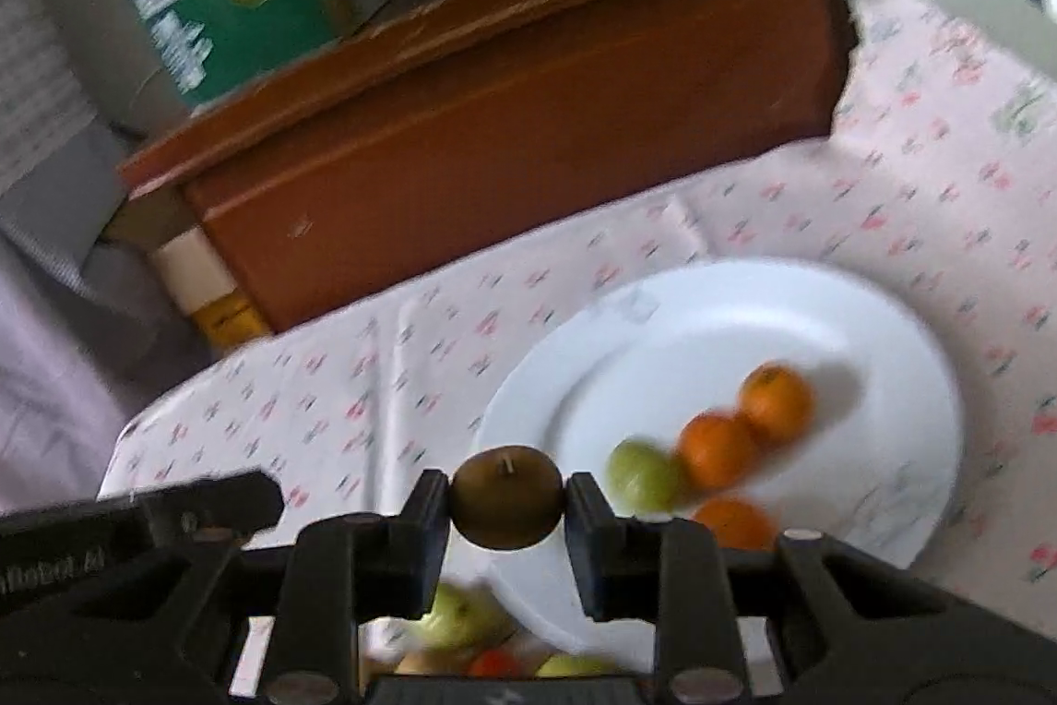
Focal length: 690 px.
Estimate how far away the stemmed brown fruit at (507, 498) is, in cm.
14.5
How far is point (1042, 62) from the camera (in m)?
0.205
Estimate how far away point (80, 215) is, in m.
0.571
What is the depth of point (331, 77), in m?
0.363
